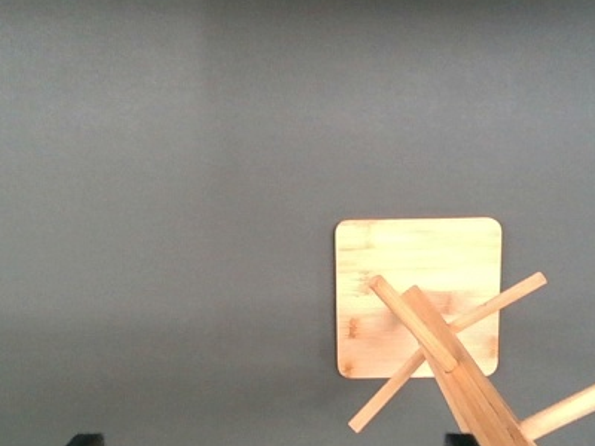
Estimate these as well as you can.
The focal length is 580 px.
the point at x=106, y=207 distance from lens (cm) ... 58
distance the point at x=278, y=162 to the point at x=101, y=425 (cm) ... 34
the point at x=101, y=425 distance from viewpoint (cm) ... 60
